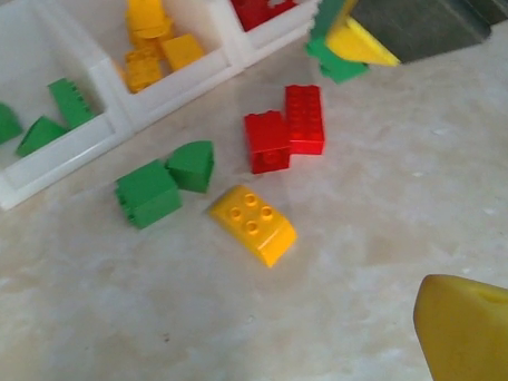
Input: how far left-right is the tray at (11, 191) relative to the hand
A) left by 14.3 cm
B) right by 14.3 cm
Output: A)
Input: What is the projected distance from the fingertips to the tray at (11, 191) along the approach direction?
A) 14.3 cm
B) 32.2 cm
C) 21.4 cm
D) 9.5 cm
Output: C)
